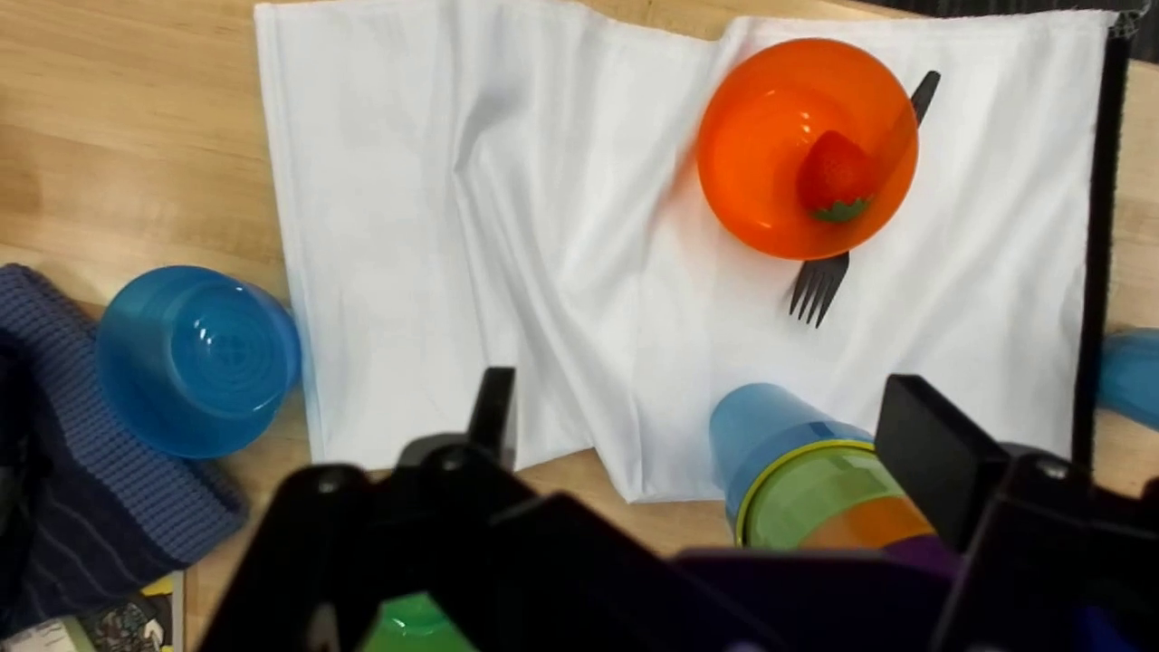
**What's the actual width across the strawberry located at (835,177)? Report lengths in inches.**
1.7 inches

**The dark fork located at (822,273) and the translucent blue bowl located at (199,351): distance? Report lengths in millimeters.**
411 millimeters

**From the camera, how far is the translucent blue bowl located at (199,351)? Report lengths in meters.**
0.446 meters

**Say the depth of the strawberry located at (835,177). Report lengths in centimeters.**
36.9 centimeters

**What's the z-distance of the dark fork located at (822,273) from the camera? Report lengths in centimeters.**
41.2 centimeters

